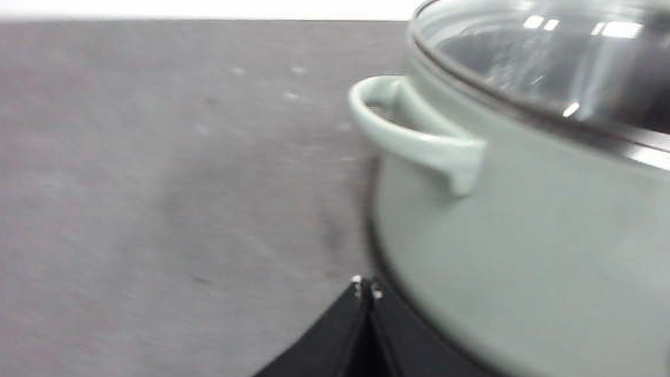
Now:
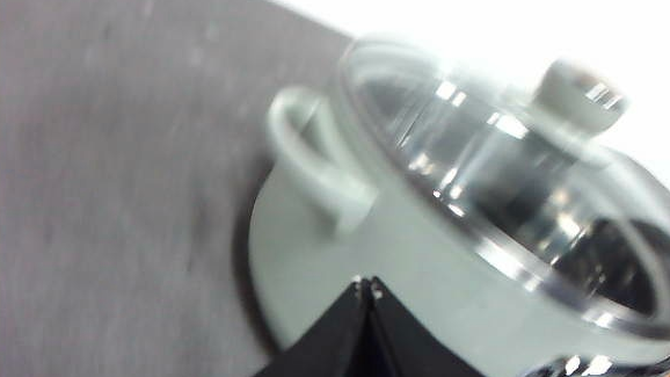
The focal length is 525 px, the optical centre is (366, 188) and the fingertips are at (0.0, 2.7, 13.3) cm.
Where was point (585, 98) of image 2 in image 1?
out of view
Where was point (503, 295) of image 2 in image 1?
out of view
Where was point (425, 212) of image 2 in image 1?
[554, 136]
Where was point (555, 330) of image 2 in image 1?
out of view
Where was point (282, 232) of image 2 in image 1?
[405, 211]
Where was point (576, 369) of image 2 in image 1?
out of view
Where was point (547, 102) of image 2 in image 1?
out of view
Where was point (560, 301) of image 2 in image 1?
out of view
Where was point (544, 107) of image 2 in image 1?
out of view
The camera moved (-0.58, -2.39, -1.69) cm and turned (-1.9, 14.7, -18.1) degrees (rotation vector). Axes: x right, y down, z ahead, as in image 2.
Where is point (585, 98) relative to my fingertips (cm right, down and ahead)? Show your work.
Match in image 1: out of view, so can't triangulate
Depth by eye: about 26.3 cm
Right of the camera = (x - centre x) * depth / focal length = (585 - 366) * 26.3 / 525 = 11.0 cm
Down from the camera = (y - centre y) * depth / focal length = (98 - 188) * 26.3 / 525 = -4.5 cm
Offset = (right, down, depth) - fingertips = (11.0, -4.5, 26.3) - (0.0, 2.7, 13.3) = (11.0, -7.2, 13.0) cm
Would the fingertips close on that exact spot? no
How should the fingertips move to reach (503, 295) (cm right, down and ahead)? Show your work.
Match in image 1: out of view, so can't triangulate
Depth by eye: about 20.6 cm
Right of the camera = (x - centre x) * depth / focal length = (503 - 366) * 20.6 / 525 = 5.4 cm
Down from the camera = (y - centre y) * depth / focal length = (295 - 188) * 20.6 / 525 = 4.2 cm
Offset = (right, down, depth) - fingertips = (5.4, 4.2, 20.6) - (0.0, 2.7, 13.3) = (5.4, 1.5, 7.3) cm
Would the fingertips close on that exact spot? no
